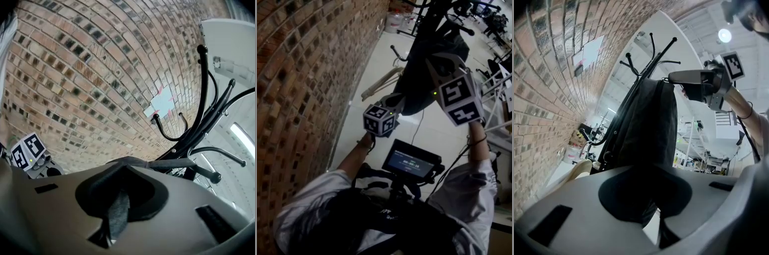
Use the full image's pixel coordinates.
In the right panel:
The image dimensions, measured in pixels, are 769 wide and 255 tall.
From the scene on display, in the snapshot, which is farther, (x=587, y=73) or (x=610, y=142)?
(x=587, y=73)

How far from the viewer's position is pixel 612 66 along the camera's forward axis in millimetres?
1248

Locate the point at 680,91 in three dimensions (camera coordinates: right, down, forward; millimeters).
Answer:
(1074, -976, 1812)

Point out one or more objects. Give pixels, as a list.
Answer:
- dark bag (651, 119)

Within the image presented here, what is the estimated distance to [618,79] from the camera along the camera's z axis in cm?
222.6

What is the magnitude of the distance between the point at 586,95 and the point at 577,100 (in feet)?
1.02

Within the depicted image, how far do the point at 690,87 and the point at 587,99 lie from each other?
164.4 centimetres

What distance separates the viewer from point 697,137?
5.522ft

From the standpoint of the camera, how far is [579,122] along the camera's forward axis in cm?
168.3

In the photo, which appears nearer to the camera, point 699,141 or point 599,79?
point 599,79

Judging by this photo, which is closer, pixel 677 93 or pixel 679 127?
pixel 679 127

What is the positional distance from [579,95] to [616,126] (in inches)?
37.92

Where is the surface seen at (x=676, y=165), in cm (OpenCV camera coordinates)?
(64.4, 70.4, 124.8)

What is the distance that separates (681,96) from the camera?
1.90 metres

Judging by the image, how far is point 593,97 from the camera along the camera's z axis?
1.61m

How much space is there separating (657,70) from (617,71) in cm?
123.3

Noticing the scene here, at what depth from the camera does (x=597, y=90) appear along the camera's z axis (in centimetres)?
157.6

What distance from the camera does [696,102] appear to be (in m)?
1.88
